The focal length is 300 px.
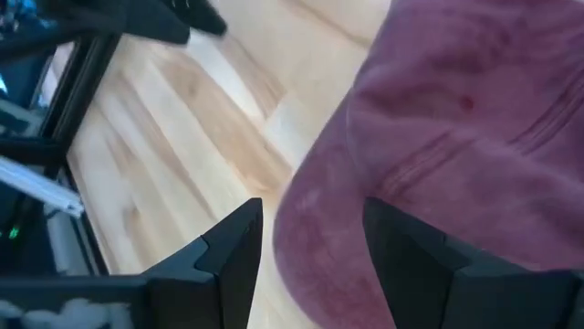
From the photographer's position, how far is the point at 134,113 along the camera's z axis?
35.8 cm

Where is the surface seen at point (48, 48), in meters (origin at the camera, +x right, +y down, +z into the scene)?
(-0.292, -0.140, 0.357)

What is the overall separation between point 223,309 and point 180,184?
256 mm

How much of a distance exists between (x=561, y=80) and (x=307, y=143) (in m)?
0.143

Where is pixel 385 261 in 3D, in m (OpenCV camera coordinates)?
(0.028, 0.029, 0.087)

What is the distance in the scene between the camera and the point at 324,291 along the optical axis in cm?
15.9

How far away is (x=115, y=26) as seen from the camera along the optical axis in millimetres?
171

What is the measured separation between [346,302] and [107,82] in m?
0.416

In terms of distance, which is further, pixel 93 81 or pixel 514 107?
pixel 93 81

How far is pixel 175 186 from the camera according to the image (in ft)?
0.993

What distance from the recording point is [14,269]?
534 millimetres

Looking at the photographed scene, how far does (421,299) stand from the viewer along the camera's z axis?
0.070 meters

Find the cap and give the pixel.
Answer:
(456, 120)

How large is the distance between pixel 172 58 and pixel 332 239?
27.3cm

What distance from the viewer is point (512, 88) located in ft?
0.484

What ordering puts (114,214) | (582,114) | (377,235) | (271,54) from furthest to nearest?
(114,214) > (271,54) > (582,114) > (377,235)

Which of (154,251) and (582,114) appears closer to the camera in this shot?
(582,114)

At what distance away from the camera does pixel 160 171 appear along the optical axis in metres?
0.319
